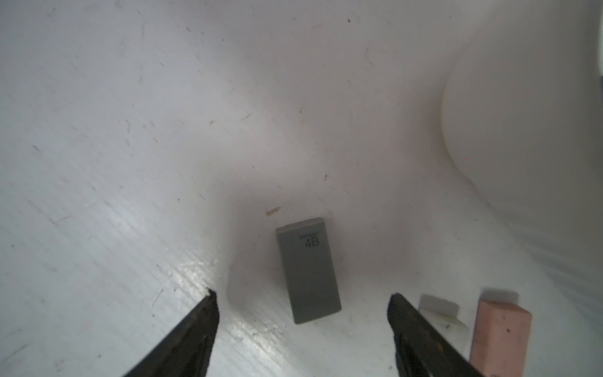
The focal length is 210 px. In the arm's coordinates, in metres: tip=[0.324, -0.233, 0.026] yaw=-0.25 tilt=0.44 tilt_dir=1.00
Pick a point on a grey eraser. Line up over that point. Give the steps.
Grey eraser: at (302, 240)
Spot straight below the gripper: (297, 294)
Error right in the image ~ 0.003 m
Error up in the image ~ 0.025 m
Image right, in the arm's axes = (cos(yaw), sin(yaw)) = (cos(-0.25), sin(-0.25)) = (0.969, -0.247)
Image up, in the arm's axes = (-sin(yaw), cos(yaw)) = (0.247, 0.969)
Move = error right * image right + error up * image up = 0.003 * (0.969, -0.247) + 0.025 * (0.247, 0.969) = (0.009, 0.023) m
Target = tip + move = (0.324, -0.233) + (0.009, 0.023) = (0.333, -0.210) m
Length of the move = sqrt(0.009**2 + 0.023**2) = 0.025 m
Already lined up (within 0.02 m)? 0.025 >= 0.02, so no
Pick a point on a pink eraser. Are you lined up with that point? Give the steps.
Pink eraser: at (503, 322)
Spot straight below the gripper: (297, 294)
Error right in the image ~ 0.113 m
Error up in the image ~ -0.022 m
Image right, in the arm's axes = (cos(yaw), sin(yaw)) = (cos(-0.25), sin(-0.25)) = (0.969, -0.247)
Image up, in the arm's axes = (-sin(yaw), cos(yaw)) = (0.247, 0.969)
Move = error right * image right + error up * image up = 0.113 * (0.969, -0.247) + (-0.022) * (0.247, 0.969) = (0.104, -0.049) m
Target = tip + move = (0.324, -0.233) + (0.104, -0.049) = (0.428, -0.282) m
Length of the move = sqrt(0.104**2 + (-0.049)**2) = 0.115 m
Lined up (within 0.02 m)? 0.115 >= 0.02, so no
